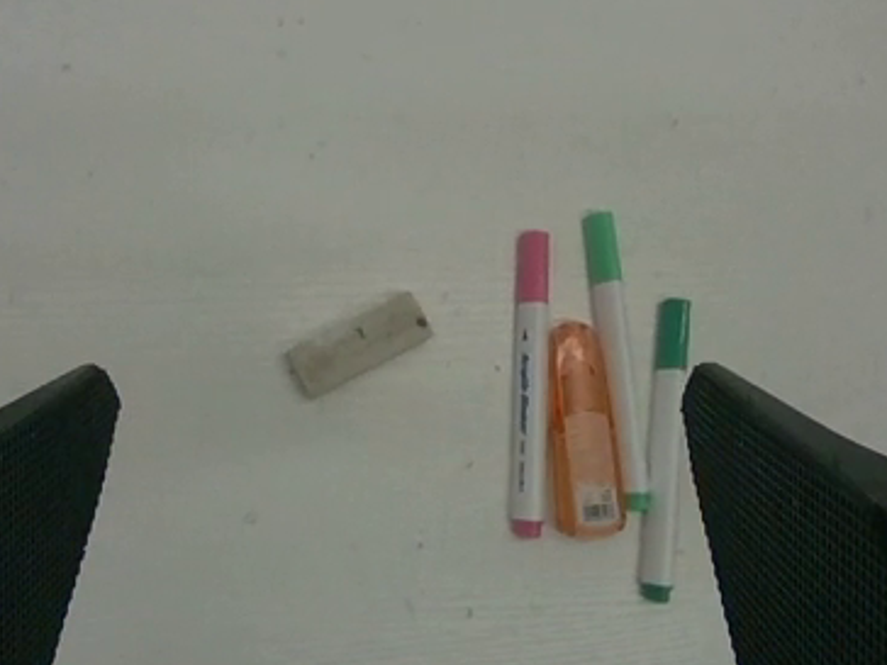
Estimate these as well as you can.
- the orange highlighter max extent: 85 millimeters.
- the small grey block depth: 367 millimeters.
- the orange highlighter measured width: 24 millimeters.
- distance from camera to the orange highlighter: 370 millimeters.
